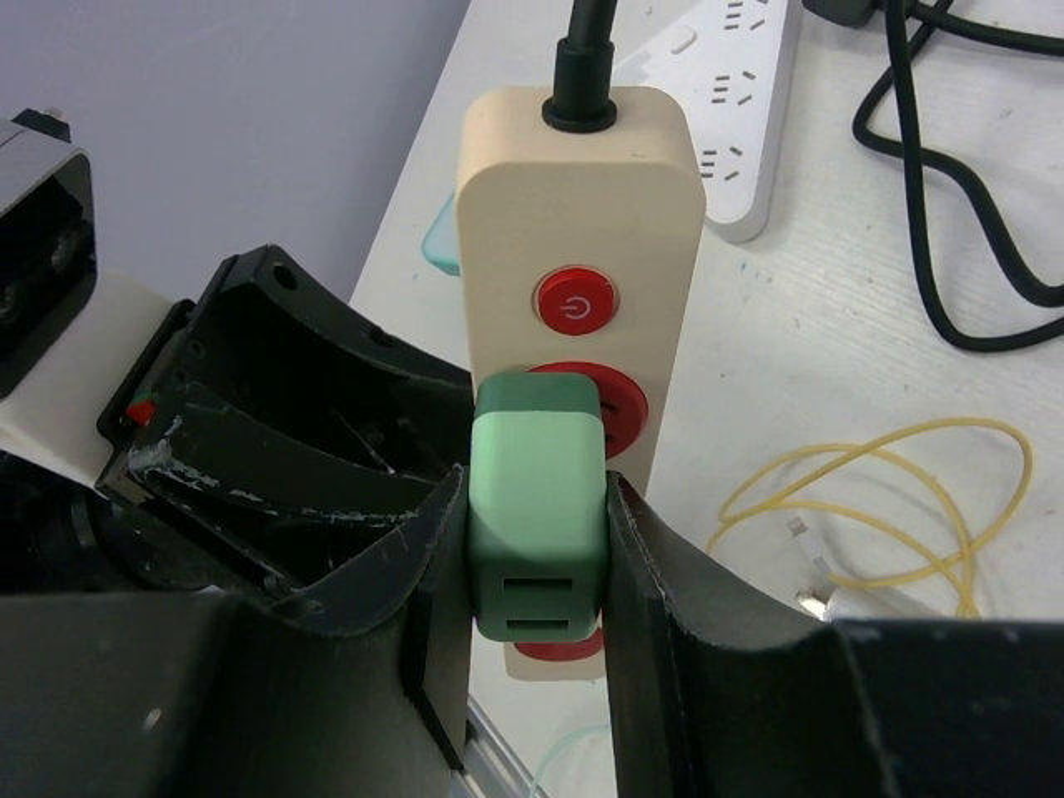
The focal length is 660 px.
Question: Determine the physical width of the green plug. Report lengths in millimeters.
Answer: ~25 mm

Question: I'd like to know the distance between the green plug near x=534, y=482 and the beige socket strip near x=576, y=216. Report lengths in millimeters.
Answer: ~49 mm

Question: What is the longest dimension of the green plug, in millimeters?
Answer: ~55 mm

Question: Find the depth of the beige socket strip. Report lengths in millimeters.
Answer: ~115 mm

